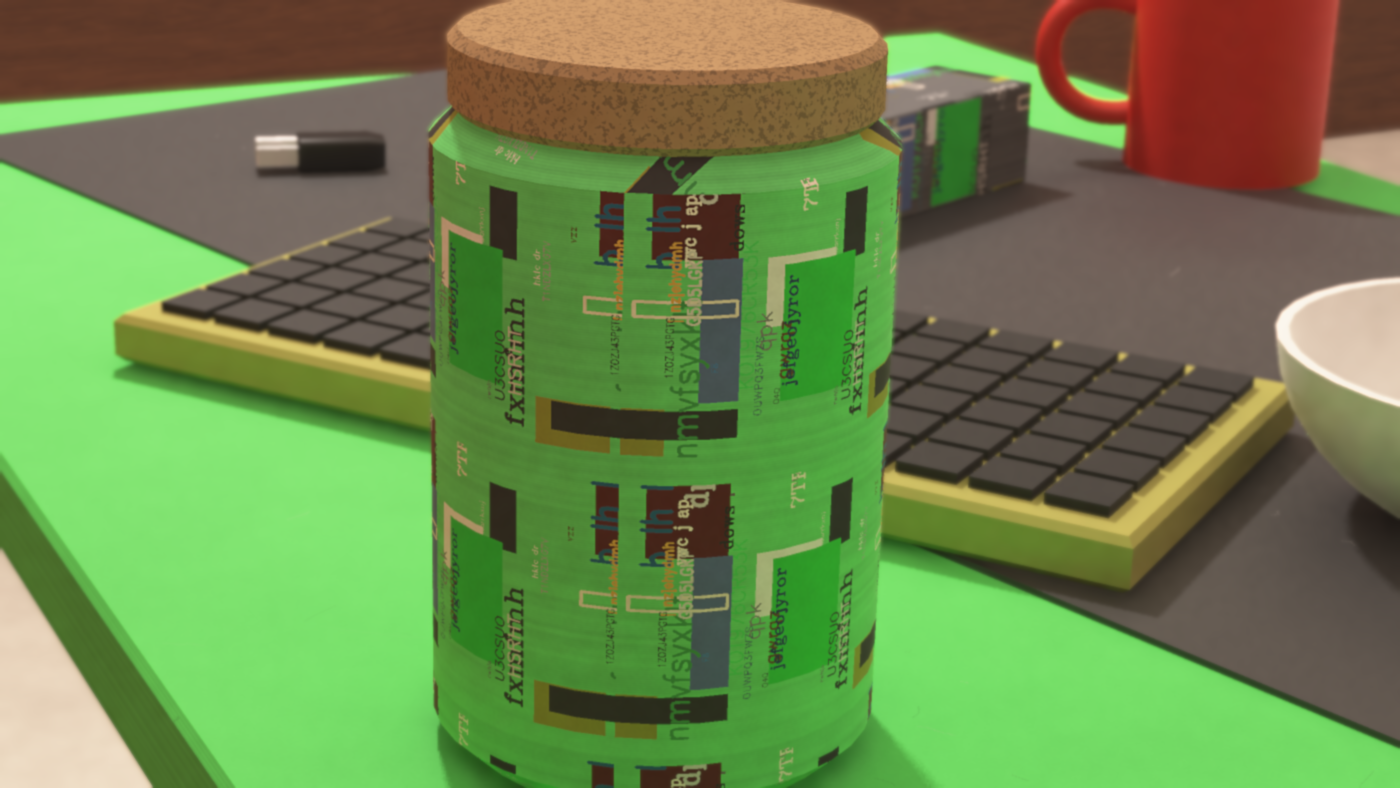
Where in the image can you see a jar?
(659,387)

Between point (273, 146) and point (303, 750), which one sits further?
point (273, 146)

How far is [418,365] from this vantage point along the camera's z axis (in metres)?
0.642

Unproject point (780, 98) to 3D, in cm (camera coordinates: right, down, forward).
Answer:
(1.4, -5.0, 41.0)

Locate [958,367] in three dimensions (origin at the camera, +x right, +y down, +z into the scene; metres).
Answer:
(0.069, -0.007, 0.649)

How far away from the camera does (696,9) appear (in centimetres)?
46.0

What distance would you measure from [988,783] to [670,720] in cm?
6.8

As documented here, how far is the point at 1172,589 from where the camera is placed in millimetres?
553

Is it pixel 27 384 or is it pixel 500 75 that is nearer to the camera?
pixel 500 75

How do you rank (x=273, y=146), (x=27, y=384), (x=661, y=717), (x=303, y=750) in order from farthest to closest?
(x=273, y=146)
(x=27, y=384)
(x=303, y=750)
(x=661, y=717)

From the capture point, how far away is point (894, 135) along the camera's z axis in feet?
1.463

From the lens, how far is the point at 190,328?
0.669 m

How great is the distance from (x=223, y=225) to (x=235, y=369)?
0.171 m

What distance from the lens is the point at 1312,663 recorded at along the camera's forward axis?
0.517 metres

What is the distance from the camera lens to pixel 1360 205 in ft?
2.945

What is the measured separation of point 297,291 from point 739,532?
0.297 meters

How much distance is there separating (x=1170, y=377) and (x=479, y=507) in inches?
10.37

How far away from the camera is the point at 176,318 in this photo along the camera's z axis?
2.222 feet
